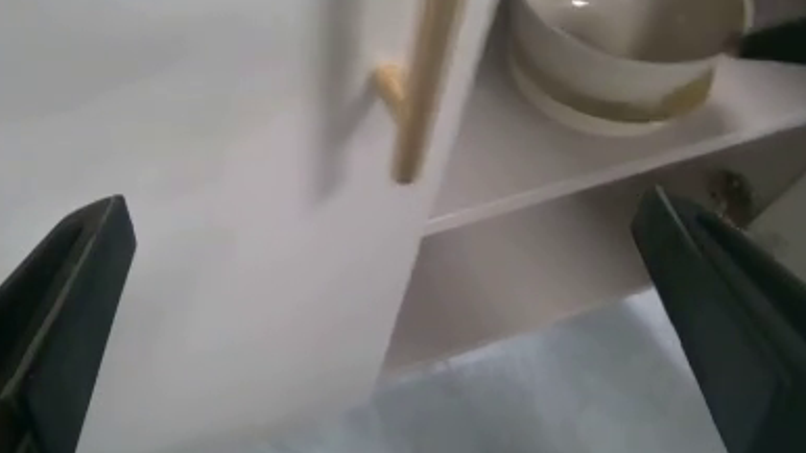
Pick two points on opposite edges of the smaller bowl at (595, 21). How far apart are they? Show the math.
Actual size: about 14.4 cm
Opposite edges: (510, 21), (750, 21)
Apparent size = 750 - 510 = 240 px
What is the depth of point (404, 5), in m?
0.222
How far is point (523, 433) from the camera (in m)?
0.747
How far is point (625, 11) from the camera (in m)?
0.482
